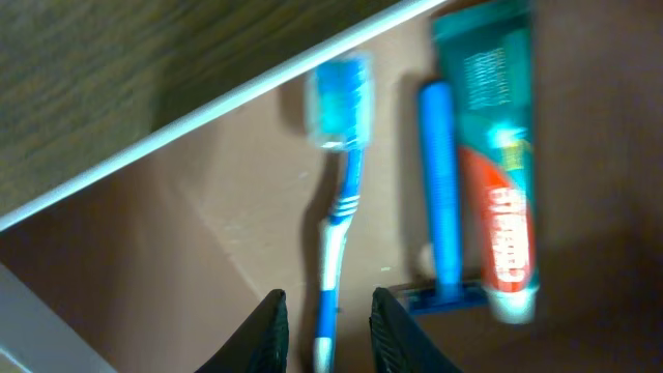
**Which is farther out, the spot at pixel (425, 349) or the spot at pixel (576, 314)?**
spot at pixel (576, 314)

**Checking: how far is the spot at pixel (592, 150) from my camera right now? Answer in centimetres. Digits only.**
15.2

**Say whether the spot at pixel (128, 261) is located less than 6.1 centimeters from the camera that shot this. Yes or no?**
no

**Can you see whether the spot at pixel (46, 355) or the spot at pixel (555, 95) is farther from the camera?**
spot at pixel (555, 95)

